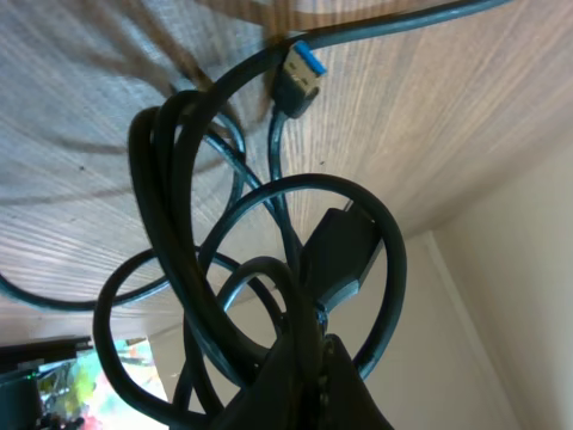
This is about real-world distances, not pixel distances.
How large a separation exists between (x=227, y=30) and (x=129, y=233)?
0.166m

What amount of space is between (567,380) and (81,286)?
0.876m

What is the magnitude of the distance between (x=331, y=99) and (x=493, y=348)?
1.007 m

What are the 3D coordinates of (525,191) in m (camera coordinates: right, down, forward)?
(0.411, -0.040, 0.633)

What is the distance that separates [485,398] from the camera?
3.147 ft

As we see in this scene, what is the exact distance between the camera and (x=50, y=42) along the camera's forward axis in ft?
0.324

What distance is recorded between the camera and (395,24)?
0.435 ft

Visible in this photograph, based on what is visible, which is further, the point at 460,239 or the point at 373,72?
the point at 460,239

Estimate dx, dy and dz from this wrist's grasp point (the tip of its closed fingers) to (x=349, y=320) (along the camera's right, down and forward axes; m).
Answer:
(0.153, 0.232, 0.869)

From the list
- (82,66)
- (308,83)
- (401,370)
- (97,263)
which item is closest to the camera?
(82,66)

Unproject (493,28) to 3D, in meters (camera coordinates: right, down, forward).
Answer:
(0.089, -0.080, 0.159)

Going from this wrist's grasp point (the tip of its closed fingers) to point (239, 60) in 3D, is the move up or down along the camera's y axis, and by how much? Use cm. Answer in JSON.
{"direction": "up", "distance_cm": 8.4}

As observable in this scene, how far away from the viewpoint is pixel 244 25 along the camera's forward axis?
0.114 metres

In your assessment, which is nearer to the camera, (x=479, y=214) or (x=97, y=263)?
(x=97, y=263)

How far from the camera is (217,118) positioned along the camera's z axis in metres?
0.155

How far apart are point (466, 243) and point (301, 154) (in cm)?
78.4

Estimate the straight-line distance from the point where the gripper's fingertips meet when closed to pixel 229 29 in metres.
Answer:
0.093

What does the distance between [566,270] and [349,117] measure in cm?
63.0

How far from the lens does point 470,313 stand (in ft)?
3.216

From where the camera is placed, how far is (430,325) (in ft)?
3.233

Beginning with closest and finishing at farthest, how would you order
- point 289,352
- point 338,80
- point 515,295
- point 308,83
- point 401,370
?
point 289,352 → point 308,83 → point 338,80 → point 515,295 → point 401,370

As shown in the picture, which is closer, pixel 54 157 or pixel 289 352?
pixel 289 352

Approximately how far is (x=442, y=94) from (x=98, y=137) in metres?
0.171

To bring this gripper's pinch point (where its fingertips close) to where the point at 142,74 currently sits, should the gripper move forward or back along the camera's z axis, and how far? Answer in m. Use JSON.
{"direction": "forward", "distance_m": 0.024}

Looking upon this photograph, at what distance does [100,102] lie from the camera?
0.125 meters

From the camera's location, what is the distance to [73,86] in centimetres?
11.5

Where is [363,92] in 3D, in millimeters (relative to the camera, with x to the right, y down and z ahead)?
(36, -56, 176)
